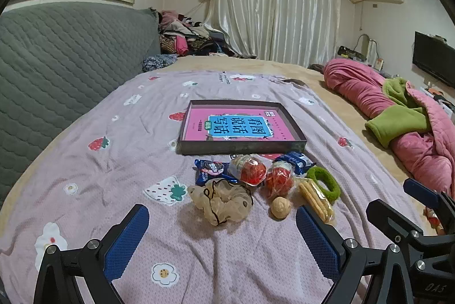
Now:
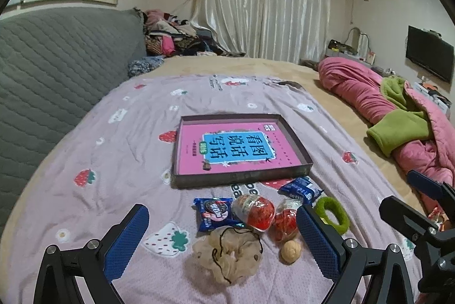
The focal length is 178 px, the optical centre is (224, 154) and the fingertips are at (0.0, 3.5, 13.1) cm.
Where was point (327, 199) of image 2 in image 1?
[318, 169]
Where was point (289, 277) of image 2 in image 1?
[278, 231]
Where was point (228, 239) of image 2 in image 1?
[221, 189]
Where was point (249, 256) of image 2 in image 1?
[239, 201]
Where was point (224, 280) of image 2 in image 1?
[212, 214]
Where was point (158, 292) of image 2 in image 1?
[150, 233]
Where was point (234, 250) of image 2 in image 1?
[225, 198]
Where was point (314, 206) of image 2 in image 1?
[305, 174]
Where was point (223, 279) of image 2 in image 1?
[211, 213]
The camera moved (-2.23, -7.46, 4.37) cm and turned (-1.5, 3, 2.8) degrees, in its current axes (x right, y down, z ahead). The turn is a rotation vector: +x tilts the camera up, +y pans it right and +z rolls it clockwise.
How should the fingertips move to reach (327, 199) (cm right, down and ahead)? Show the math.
Same point in image 1: (318, 169)
Lens distortion: too large to triangulate
Depth by eye ≈ 29.2 cm
Right of the camera ≈ 19.9 cm
Down from the camera ≈ 8.7 cm
From the fingertips = (right, down, depth) - fingertips = (19.9, 8.7, 29.2) - (0.0, 3.5, 13.1) = (19.9, 5.2, 16.1) cm
Between the fingers? no
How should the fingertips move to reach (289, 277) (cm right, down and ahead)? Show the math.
Same point in image 1: (278, 231)
Lens distortion: too large to triangulate
Depth by eye ≈ 20.0 cm
Right of the camera ≈ 9.5 cm
Down from the camera ≈ 17.8 cm
From the fingertips = (right, down, depth) - fingertips = (9.5, 17.8, 20.0) - (0.0, 3.5, 13.1) = (9.5, 14.3, 6.9) cm
Between the fingers? no
